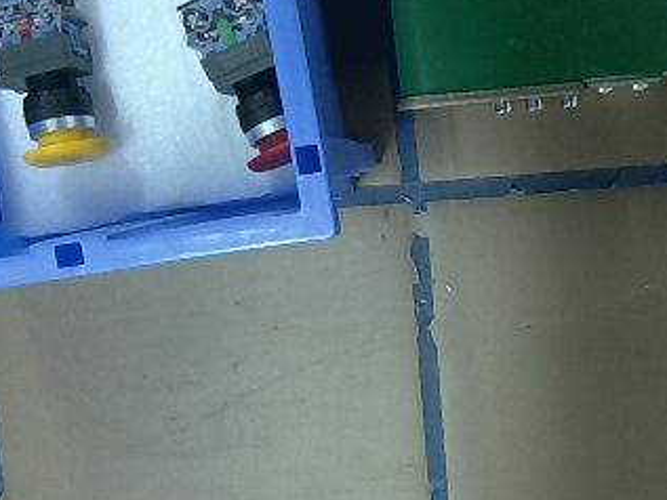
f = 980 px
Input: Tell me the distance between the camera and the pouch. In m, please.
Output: no pouch visible
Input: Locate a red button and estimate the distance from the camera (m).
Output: 243,70, 0.446 m
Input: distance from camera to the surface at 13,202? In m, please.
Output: 0.501
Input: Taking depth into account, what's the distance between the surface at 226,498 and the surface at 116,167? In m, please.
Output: 0.183
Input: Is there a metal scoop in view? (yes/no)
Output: no
